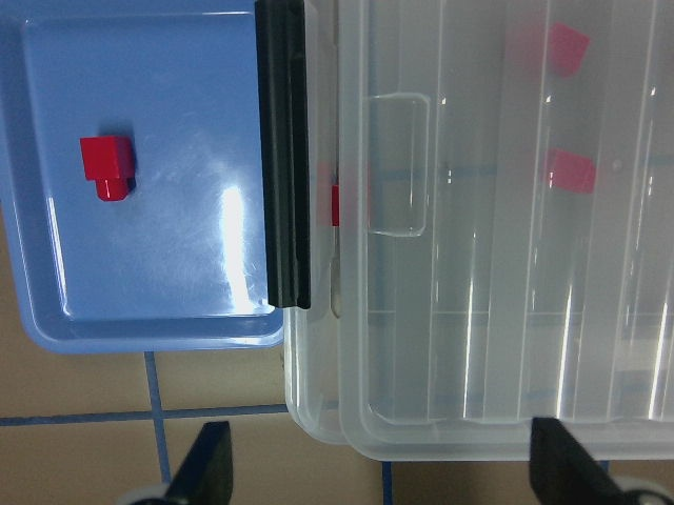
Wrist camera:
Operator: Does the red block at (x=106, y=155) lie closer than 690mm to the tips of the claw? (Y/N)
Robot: Y
